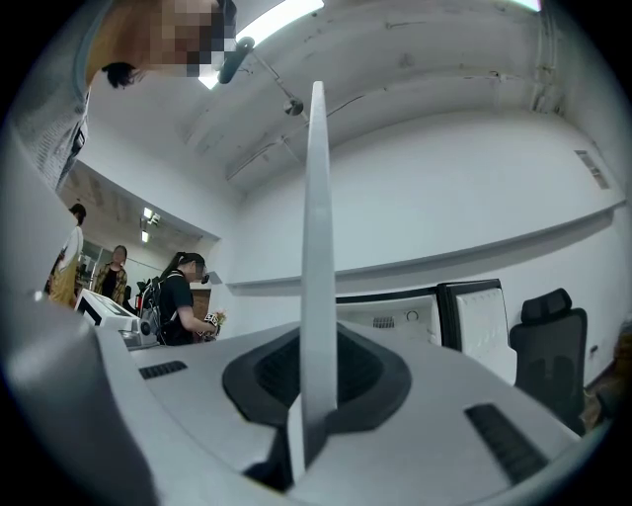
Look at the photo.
Out of pixel (202, 137) and pixel (439, 298), closest to the camera is pixel (439, 298).
Measured from the camera, the farther of pixel (398, 143) and pixel (244, 313) is pixel (244, 313).
From the viewpoint of this photo, pixel (268, 268) is 1.54 m away.
The camera's distance to pixel (454, 244) comes out to 0.78 m.
Pixel (454, 244) and pixel (268, 268) sit about 1.64 m from each other.
The camera is separated from pixel (226, 280) by 1.92 m.
